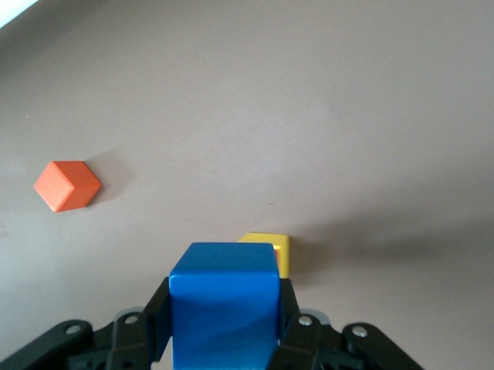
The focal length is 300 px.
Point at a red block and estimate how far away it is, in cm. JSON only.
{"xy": [67, 185], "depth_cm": 38.2}
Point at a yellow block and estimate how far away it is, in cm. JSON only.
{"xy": [280, 242], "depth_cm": 32.6}
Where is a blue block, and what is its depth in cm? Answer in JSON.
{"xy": [224, 283], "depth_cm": 13.9}
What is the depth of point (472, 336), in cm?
30.1
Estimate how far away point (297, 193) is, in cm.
34.2
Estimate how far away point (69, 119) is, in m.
0.43
